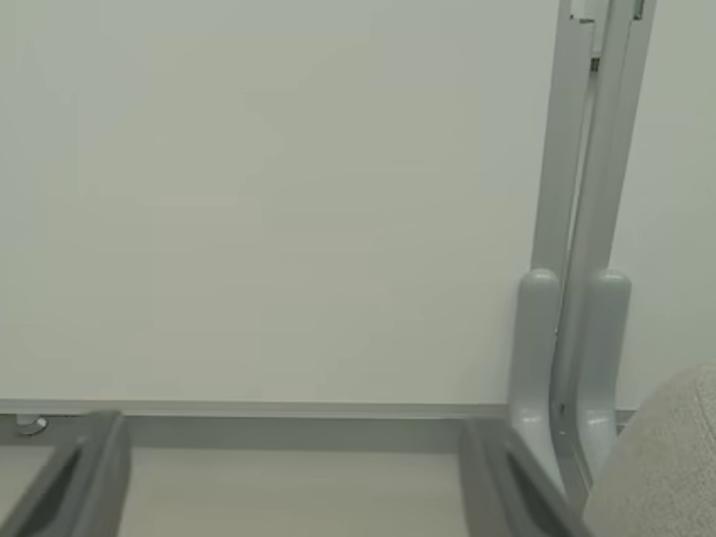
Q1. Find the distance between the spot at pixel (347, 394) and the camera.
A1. Around 0.895 m

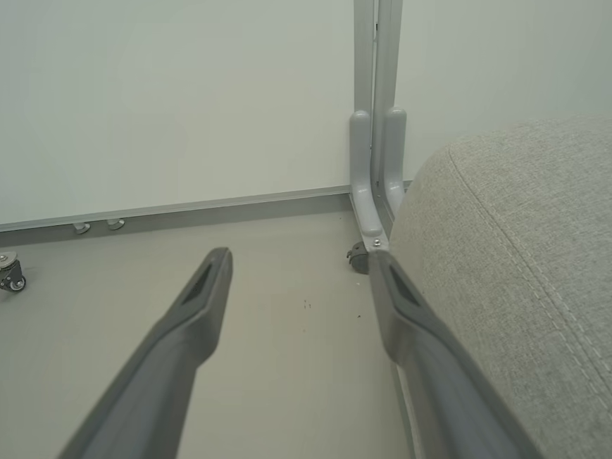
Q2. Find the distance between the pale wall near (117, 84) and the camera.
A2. Around 0.581 m

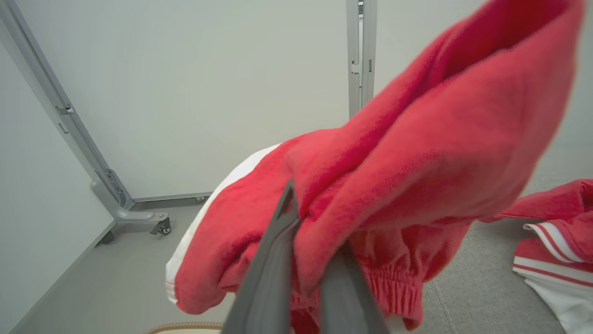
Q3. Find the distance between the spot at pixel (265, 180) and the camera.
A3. Around 0.135 m

